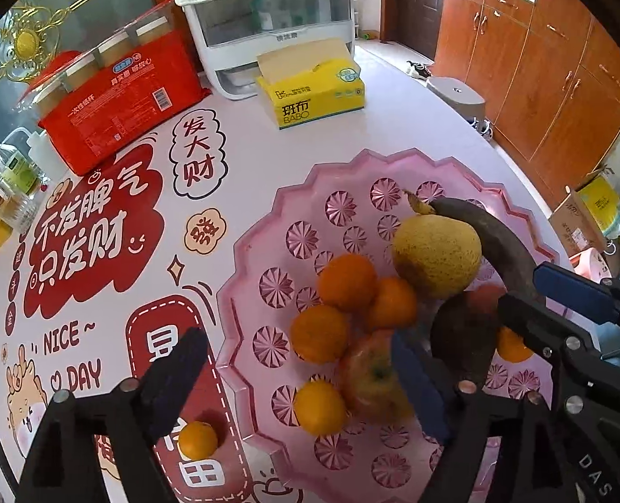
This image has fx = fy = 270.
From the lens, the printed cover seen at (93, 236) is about 11.1 inches away.
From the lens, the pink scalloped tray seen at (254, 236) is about 7.2 inches away.
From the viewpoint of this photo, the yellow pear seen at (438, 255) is 6.3 inches away.
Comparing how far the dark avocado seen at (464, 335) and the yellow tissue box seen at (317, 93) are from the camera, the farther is the yellow tissue box.
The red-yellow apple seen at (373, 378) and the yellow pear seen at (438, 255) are 3.5 inches apart.
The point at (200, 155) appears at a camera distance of 13.0 inches.
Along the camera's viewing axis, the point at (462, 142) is 12.5 inches out.
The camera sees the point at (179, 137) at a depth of 14.1 inches.
